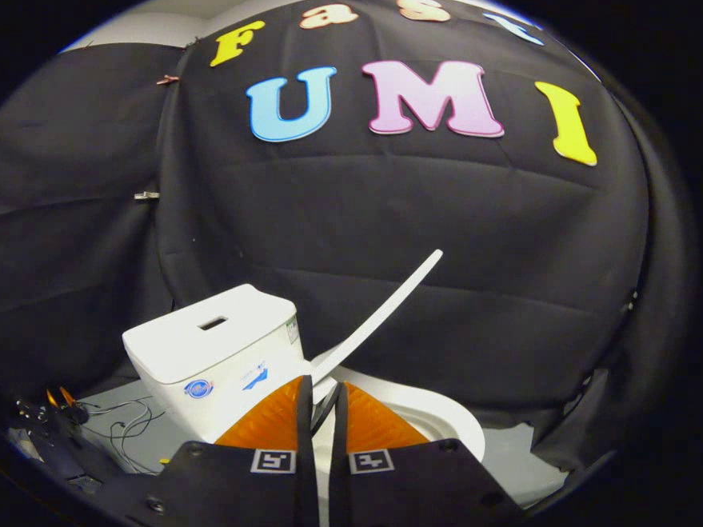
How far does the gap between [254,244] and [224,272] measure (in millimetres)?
247

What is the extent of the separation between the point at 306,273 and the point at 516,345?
27.80 inches

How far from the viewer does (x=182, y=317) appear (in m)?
0.452

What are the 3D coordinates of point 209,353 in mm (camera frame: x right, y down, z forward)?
(-234, 172, 366)

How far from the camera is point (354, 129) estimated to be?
0.665 metres

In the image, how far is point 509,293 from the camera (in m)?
0.624

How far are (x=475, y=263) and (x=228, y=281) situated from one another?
90.2cm

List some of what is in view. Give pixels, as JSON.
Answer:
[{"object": "toilet lid", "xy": [389, 303]}]

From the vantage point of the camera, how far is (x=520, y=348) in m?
0.636

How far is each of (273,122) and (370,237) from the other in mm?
556

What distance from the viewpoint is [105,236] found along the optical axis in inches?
27.01

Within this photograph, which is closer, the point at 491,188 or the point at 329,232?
the point at 491,188

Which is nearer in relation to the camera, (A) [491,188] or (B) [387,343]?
(A) [491,188]

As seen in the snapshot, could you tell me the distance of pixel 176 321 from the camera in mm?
433

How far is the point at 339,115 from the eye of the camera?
2.192ft

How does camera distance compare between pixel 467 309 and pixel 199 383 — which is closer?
pixel 199 383

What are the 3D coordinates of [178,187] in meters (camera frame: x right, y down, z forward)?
(-0.742, -0.399, 0.926)

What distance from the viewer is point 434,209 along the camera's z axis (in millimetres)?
649
